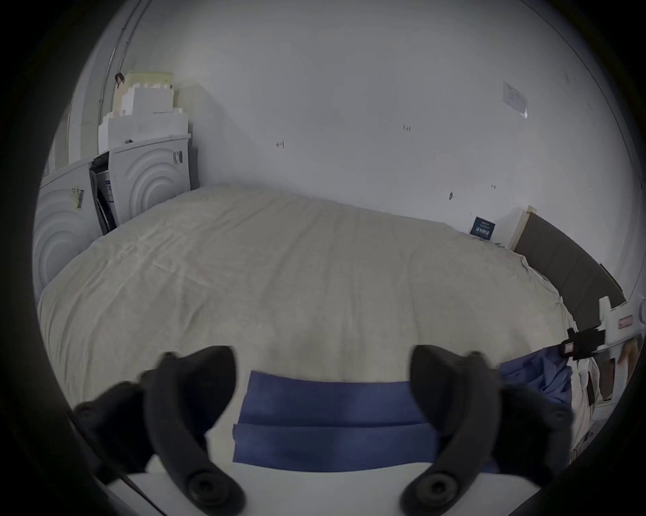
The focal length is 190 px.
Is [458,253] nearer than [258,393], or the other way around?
[258,393]

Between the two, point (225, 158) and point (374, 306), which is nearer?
point (374, 306)

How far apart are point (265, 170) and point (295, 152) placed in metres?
0.203

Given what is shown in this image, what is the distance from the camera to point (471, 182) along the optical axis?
2.616 ft

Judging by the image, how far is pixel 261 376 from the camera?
0.712 feet

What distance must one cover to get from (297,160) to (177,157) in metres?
0.723

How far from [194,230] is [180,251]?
11.6 cm

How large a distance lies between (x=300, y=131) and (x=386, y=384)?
42.42 inches

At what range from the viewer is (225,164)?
1.004 meters

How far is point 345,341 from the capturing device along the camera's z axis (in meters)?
0.284

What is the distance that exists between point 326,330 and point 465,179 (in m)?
1.077

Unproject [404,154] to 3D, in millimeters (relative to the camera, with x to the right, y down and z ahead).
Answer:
(413, -533, 820)

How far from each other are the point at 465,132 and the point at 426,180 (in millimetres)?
378

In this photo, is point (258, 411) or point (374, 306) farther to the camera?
point (374, 306)

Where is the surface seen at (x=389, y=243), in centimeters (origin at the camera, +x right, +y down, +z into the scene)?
(21.6, -4.9, 60.0)

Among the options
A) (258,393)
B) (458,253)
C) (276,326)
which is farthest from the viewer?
(458,253)

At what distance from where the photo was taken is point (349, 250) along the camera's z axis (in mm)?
523

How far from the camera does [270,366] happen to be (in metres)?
0.234

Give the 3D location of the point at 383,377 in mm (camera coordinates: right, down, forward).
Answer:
(88, 175, 239)

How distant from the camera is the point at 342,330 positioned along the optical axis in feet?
0.988

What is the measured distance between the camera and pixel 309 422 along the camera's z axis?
0.175m

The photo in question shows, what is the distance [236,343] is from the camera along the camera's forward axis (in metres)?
0.251

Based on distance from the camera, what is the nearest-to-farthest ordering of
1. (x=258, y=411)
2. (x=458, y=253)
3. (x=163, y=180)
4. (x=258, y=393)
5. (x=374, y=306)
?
(x=258, y=411)
(x=258, y=393)
(x=374, y=306)
(x=458, y=253)
(x=163, y=180)
